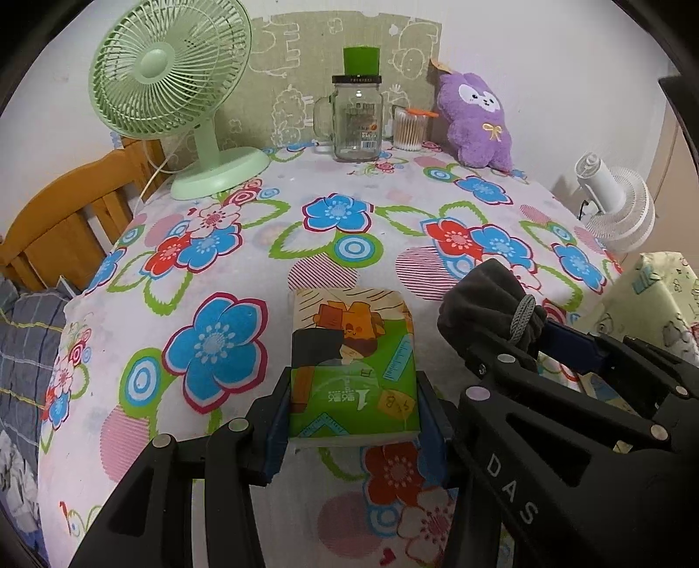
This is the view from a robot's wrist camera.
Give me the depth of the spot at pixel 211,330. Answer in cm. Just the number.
17.5

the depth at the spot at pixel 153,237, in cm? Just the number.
25.8

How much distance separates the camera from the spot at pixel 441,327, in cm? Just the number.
13.4

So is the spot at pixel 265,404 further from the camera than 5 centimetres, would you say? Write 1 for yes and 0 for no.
1

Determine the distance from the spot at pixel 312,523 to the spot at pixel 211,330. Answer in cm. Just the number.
14.3

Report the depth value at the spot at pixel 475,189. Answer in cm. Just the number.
32.1

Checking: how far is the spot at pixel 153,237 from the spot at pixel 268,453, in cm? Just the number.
31.8

